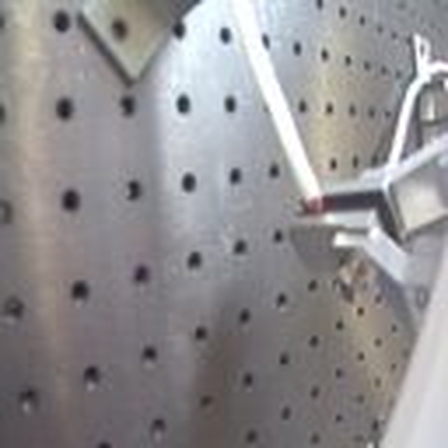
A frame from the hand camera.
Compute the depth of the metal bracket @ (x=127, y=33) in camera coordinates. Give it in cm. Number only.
13.3
